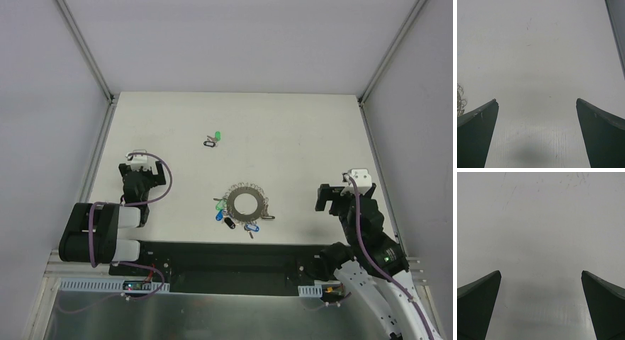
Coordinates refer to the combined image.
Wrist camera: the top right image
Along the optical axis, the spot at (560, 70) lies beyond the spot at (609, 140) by 0.307m.
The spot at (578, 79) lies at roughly 0.382m from the camera.
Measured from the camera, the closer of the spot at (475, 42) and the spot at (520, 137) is the spot at (520, 137).
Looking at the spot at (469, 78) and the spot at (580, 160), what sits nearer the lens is the spot at (580, 160).
